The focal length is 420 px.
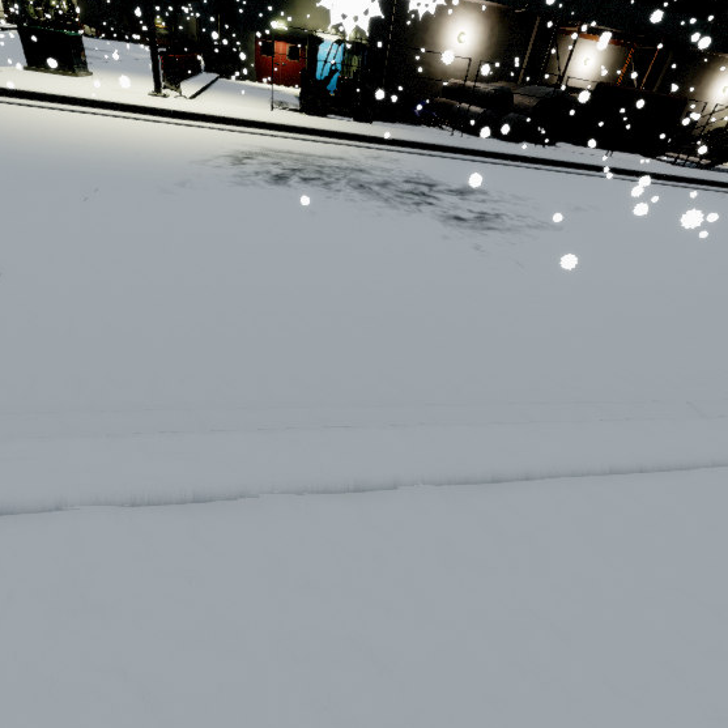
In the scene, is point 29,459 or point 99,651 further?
point 29,459

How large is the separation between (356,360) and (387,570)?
1.73m

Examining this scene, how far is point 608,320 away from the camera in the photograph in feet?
14.0

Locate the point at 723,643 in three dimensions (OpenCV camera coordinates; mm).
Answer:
(1243, 971, 1451)

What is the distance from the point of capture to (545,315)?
4.19m

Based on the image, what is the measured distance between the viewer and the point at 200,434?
1819 mm

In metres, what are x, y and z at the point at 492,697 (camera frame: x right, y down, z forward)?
(0.37, 0.98, 1.20)

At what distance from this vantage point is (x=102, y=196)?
16.8 feet

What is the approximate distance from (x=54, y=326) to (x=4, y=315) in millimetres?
379

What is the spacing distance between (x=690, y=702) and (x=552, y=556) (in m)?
0.53

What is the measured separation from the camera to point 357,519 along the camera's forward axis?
5.34 ft

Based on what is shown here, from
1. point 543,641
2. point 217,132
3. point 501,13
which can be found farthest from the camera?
point 501,13

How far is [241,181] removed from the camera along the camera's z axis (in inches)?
265

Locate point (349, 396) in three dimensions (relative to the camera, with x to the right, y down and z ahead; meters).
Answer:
(-0.09, 0.21, 2.66)

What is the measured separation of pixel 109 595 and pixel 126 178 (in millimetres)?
6290

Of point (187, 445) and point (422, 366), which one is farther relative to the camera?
point (422, 366)

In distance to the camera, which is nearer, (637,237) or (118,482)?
(118,482)

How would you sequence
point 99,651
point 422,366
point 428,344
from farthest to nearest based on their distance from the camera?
point 428,344 → point 422,366 → point 99,651

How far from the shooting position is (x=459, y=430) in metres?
2.10

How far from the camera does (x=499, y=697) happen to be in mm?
1205

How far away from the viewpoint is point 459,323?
3.75 metres

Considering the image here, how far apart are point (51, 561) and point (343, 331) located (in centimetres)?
236

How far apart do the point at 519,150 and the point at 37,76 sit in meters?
14.4
